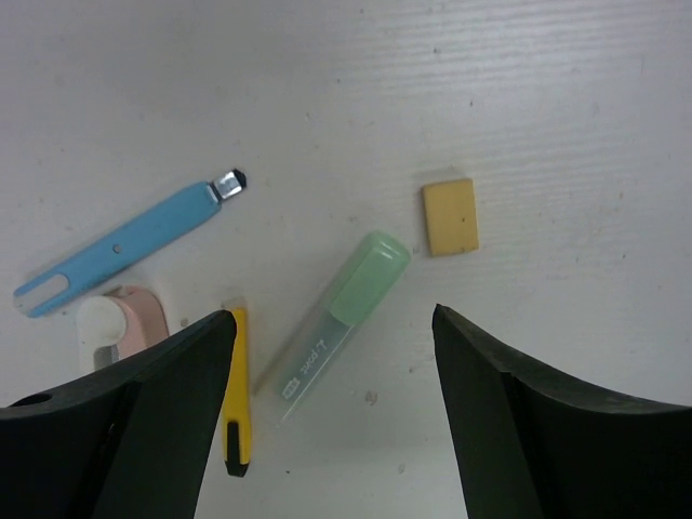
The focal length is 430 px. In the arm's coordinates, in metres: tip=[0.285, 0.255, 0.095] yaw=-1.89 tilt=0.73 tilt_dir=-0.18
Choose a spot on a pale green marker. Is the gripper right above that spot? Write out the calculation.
Pale green marker: pixel (381, 258)
Where the gripper would land: (351, 285)
Gap right in the picture ≈ 0.014 m
Gap up in the picture ≈ 0.013 m
Picture right, in the arm's axes = (cos(yaw), sin(yaw)) = (cos(-1.89), sin(-1.89)) = (-0.314, -0.949)
Picture up, in the arm's axes = (-sin(yaw), cos(yaw)) = (0.949, -0.314)
Move = gap right · picture right + gap up · picture up = 0.014 · (-0.314, -0.949) + 0.013 · (0.949, -0.314) = (0.008, -0.017) m
Goal = tip + move = (0.285, 0.255) + (0.008, -0.017) = (0.293, 0.238) m
Length of the move = √(0.008² + (-0.017)²) = 0.019 m
Lined up (within 0.02 m)? 0.019 < 0.02, so yes
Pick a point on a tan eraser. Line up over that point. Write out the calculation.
Tan eraser: pixel (450, 200)
Where the gripper would land: (351, 285)
Gap right in the picture ≈ 0.045 m
Gap up in the picture ≈ 0.039 m
Picture right, in the arm's axes = (cos(yaw), sin(yaw)) = (cos(-1.89), sin(-1.89)) = (-0.314, -0.949)
Picture up, in the arm's axes = (-sin(yaw), cos(yaw)) = (0.949, -0.314)
Move = gap right · picture right + gap up · picture up = 0.045 · (-0.314, -0.949) + 0.039 · (0.949, -0.314) = (0.023, -0.055) m
Goal = tip + move = (0.285, 0.255) + (0.023, -0.055) = (0.308, 0.200) m
Length of the move = √(0.023² + (-0.055)²) = 0.060 m
Lined up already (within 0.02 m)? 0.060 ≥ 0.02, so no
